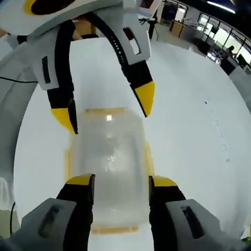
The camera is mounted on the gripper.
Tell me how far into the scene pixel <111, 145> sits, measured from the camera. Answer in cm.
21.5 centimetres.
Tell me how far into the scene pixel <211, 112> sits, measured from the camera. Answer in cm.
29.5 centimetres.
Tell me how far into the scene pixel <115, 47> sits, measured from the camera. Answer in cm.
7.6 centimetres.
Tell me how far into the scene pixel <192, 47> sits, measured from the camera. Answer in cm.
271.1 centimetres.
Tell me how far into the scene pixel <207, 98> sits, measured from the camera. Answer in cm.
32.6 centimetres.
